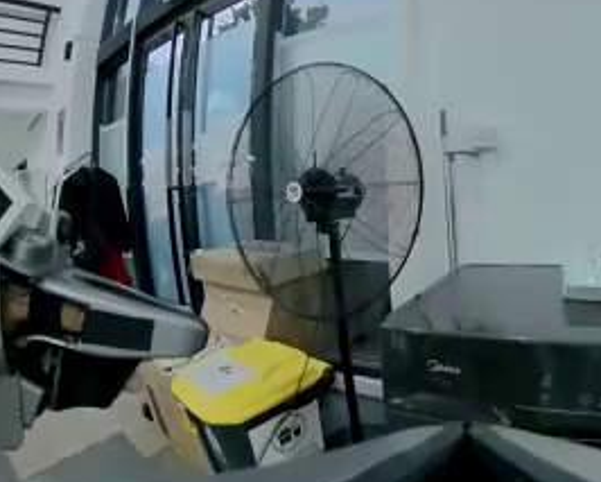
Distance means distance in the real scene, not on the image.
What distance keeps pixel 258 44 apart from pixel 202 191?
1046 millimetres

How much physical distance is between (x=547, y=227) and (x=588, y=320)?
712 mm

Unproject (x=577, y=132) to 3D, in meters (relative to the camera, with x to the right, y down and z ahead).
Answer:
(0.832, -0.377, 0.810)

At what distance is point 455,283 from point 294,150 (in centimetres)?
138.4

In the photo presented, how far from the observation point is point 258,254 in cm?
162.6

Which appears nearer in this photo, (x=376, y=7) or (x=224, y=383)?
(x=224, y=383)

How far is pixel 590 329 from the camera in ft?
1.023

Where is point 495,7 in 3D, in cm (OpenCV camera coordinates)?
(59.8, -85.6, 94.7)

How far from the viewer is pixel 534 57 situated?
87.9cm

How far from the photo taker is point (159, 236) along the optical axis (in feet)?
9.786

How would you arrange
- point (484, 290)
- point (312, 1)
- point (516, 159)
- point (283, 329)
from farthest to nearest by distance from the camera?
1. point (312, 1)
2. point (283, 329)
3. point (516, 159)
4. point (484, 290)

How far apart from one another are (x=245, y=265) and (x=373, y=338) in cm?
79.9

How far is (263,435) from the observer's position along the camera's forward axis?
929mm

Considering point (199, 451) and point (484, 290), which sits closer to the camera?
point (484, 290)

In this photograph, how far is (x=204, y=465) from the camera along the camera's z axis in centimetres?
130.7

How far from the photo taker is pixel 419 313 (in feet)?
1.669

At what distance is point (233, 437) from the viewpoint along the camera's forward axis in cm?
93.4

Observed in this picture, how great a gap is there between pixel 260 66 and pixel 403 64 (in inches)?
44.26

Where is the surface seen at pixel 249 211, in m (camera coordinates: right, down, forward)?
(-0.302, -0.172, 2.175)

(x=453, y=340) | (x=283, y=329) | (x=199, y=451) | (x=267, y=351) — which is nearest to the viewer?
(x=453, y=340)

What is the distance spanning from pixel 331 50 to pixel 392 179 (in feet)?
3.230

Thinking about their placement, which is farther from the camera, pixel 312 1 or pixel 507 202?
pixel 312 1

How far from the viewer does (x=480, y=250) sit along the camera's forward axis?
1.067 metres
